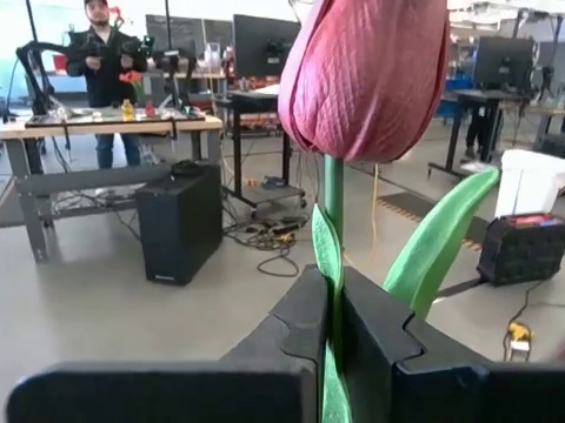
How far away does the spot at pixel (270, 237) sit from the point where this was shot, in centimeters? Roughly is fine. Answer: 278
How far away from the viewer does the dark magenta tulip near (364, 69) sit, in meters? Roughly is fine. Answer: 0.08
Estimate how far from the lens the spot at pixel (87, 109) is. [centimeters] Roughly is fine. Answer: 260
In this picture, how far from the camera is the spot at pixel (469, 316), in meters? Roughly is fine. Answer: 1.94
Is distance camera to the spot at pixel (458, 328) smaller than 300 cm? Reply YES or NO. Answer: YES.
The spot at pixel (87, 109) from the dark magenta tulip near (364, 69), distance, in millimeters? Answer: 2913
